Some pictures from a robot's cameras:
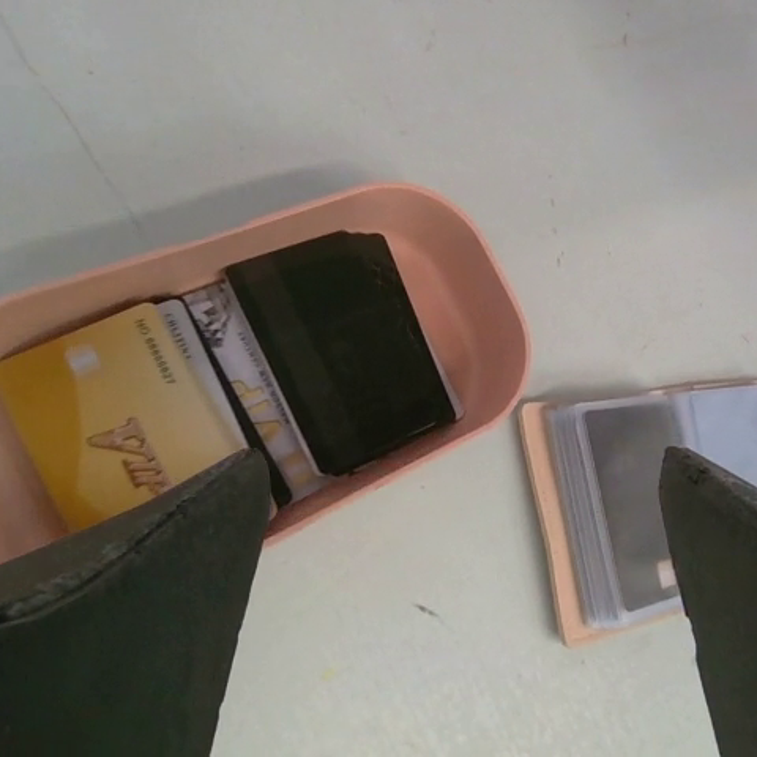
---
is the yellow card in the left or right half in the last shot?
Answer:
left
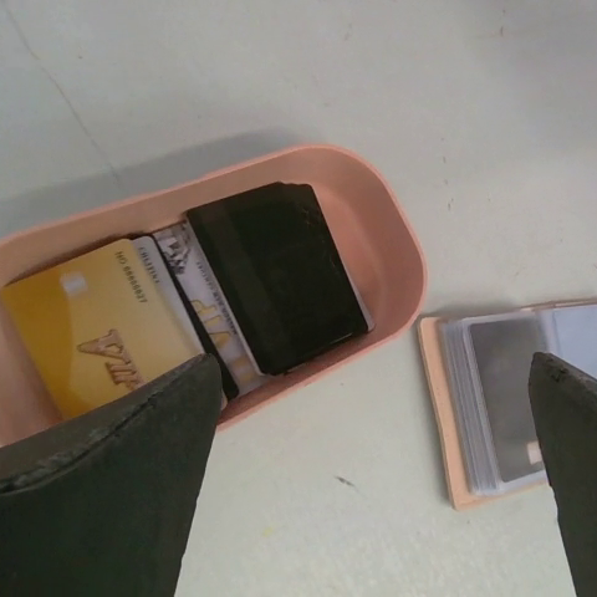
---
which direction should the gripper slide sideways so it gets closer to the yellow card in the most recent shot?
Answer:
left
